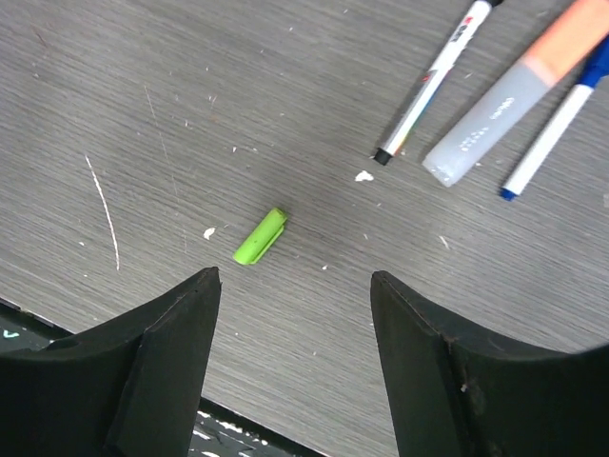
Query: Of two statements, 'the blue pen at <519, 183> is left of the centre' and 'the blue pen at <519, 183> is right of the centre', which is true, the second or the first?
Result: The second.
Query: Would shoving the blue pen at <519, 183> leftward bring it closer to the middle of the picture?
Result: Yes.
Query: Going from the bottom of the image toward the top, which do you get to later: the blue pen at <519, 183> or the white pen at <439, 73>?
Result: The white pen.
